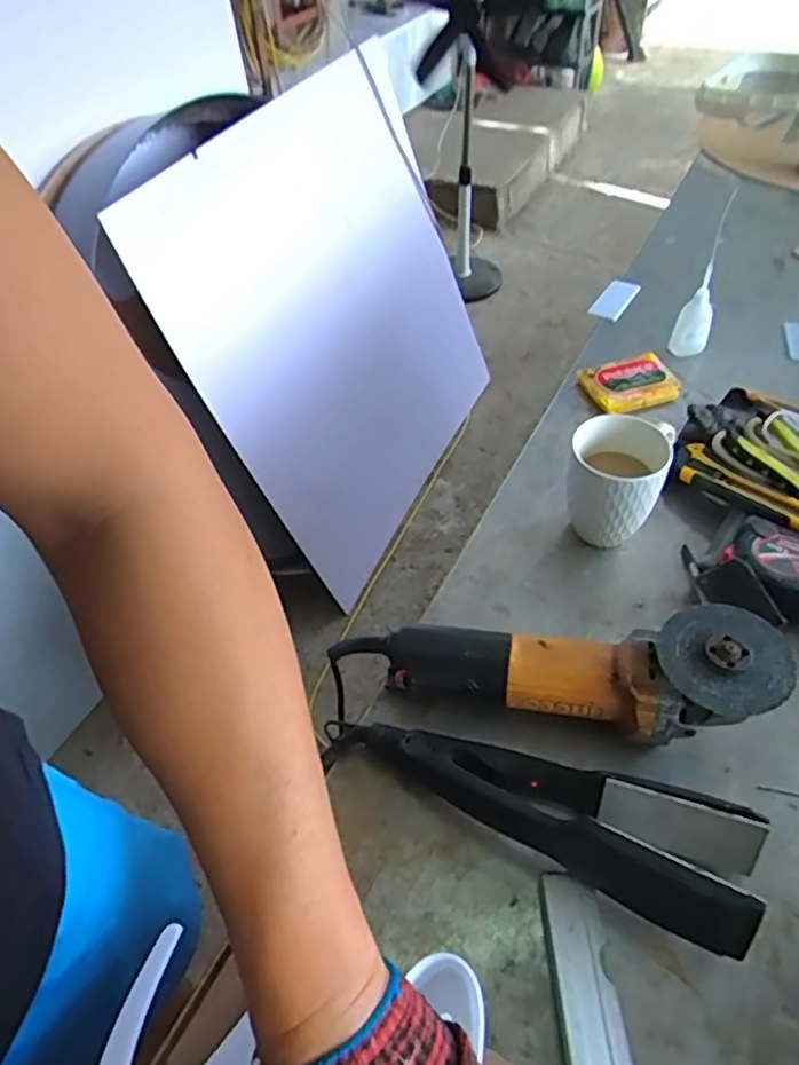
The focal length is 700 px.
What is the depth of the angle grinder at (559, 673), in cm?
53.0
